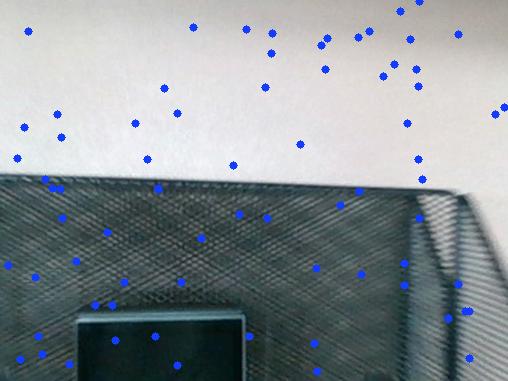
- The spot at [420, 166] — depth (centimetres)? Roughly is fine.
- 36 centimetres
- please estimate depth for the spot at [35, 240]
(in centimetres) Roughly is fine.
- 32 centimetres
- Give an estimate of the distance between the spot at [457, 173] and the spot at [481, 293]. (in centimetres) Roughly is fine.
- 11 centimetres
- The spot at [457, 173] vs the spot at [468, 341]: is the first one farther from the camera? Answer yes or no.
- yes
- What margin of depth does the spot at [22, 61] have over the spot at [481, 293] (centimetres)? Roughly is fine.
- 6 centimetres
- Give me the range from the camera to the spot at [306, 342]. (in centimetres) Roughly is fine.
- 35 centimetres
